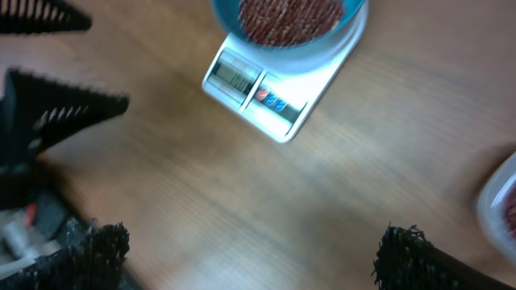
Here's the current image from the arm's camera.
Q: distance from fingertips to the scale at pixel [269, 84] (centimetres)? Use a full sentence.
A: Measured from the fingertips, the scale at pixel [269, 84] is 27.1 cm away.
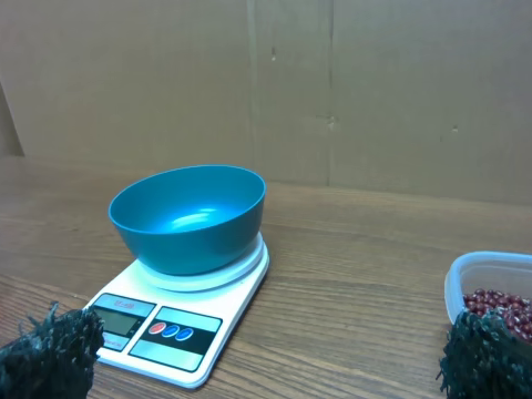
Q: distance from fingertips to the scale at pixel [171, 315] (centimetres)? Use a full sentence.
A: Measured from the fingertips, the scale at pixel [171, 315] is 27.5 cm away.
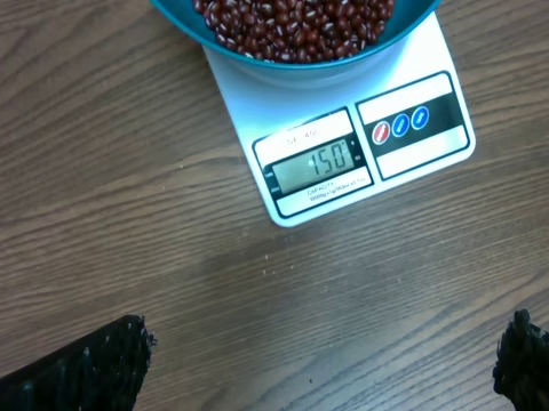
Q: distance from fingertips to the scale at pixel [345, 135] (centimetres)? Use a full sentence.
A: Measured from the fingertips, the scale at pixel [345, 135] is 17.4 cm away.
